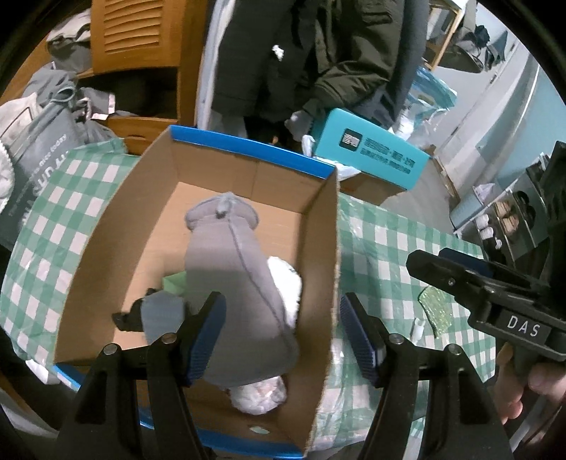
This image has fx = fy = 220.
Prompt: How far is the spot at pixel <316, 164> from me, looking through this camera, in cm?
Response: 25.2 cm.

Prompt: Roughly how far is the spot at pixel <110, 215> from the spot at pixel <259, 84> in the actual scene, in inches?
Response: 18.5 in.

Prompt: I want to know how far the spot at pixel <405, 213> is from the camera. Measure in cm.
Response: 103.4 cm.

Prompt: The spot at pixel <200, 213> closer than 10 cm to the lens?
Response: No.

